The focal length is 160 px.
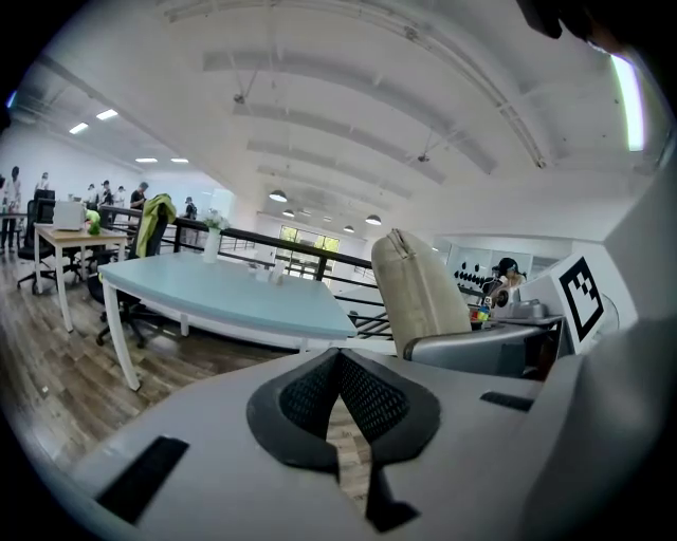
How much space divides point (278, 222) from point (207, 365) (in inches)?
242.15

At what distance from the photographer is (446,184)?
3465 millimetres

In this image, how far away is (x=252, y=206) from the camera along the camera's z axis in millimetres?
5576

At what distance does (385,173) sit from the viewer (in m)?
3.957

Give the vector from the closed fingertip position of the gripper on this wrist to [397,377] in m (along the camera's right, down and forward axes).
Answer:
(0.019, -0.002, -0.046)

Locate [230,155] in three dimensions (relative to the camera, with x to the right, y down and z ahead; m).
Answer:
(-2.808, -2.927, 3.104)

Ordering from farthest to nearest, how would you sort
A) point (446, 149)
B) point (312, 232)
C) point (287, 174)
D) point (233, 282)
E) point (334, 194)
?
point (312, 232)
point (334, 194)
point (287, 174)
point (446, 149)
point (233, 282)

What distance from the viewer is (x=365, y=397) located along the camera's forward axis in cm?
7.2

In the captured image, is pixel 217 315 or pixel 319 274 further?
pixel 319 274

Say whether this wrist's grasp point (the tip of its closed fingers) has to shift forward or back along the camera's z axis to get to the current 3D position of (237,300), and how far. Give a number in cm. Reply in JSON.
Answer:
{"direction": "forward", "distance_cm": 43.5}

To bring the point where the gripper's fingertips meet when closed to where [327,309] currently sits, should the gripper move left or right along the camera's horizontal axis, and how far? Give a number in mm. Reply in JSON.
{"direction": "left", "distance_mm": 64}

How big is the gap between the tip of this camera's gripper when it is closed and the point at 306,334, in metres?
0.481

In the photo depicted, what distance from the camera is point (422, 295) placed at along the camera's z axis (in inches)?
4.47

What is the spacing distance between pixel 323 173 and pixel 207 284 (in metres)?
4.989

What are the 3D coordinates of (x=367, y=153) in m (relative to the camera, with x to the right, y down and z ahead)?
(0.693, -2.858, 3.395)

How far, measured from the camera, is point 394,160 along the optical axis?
3363 mm

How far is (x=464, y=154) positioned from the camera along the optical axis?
7.128 feet

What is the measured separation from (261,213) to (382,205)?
15.608ft

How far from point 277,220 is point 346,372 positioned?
691.0cm

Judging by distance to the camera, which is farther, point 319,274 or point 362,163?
point 362,163

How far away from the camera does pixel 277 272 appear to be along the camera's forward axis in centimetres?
90.6

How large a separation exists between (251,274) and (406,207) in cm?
554.6

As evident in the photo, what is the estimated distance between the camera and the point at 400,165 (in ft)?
11.404

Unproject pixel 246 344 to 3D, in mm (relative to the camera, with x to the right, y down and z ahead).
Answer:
(-826, 679, 1232)

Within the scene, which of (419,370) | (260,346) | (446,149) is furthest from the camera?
(446,149)

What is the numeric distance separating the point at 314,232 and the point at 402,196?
3699 millimetres

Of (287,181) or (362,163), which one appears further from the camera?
(287,181)
